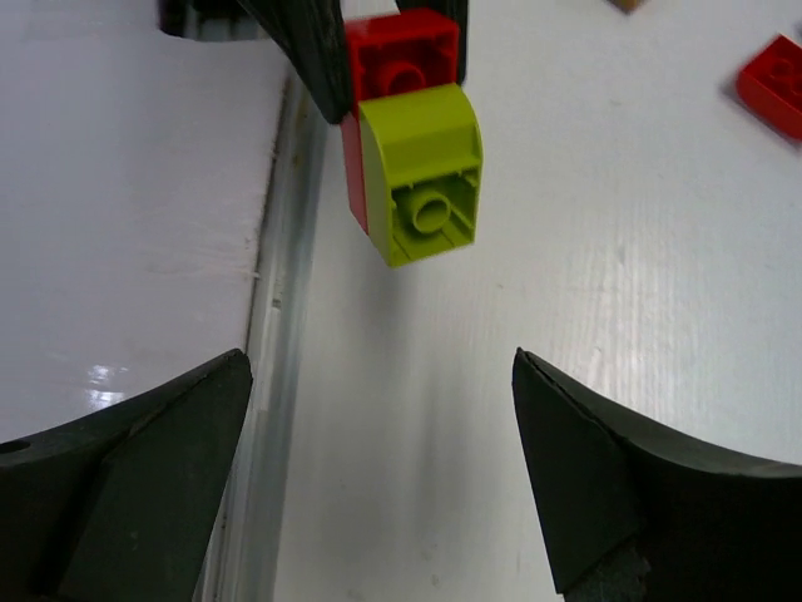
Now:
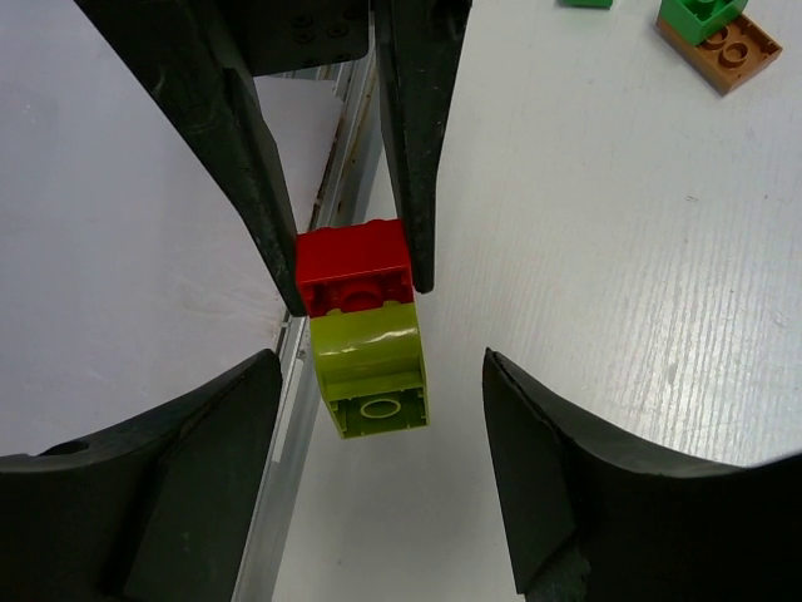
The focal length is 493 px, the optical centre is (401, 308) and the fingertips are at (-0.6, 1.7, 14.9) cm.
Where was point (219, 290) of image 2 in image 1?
[184, 249]
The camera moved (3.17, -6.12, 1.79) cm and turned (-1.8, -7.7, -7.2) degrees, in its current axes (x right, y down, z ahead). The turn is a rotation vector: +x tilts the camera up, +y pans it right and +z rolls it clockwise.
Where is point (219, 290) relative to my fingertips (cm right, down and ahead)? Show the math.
Same point in image 1: (184, 249)
Lens distortion: small
Corrected for the turn = (184, 249) rotated by (1.8, 7.7, 7.2) degrees = (268, 215)
Parallax in y = 215 − 290 = -75 px
Pixels from centre = 215 − 308 = -93 px
Depth = (focal length × move down − pixels from centre × move ahead) / parallax = (493 × (-6.12) − (-93) × 1.79) / (-75) = (-3017.16 − (-166.47)) / (-75) = -2850.69 / (-75) = 38.0 cm
Right of the camera = (x − centre x) × depth / focal length = (219 − 401) × 38.0 / 493 = -14.0 cm
Down from the camera = (y − centre y) × depth / focal length = (290 − 308) × 38.0 / 493 = -1.4 cm
Offset = (right, down, depth) − fingertips = (-14.0, -1.4, 38.0) − (-0.6, 1.7, 14.9) = (-13.4, -3.1, 23.1) cm
Is that point where the fingertips would close? no
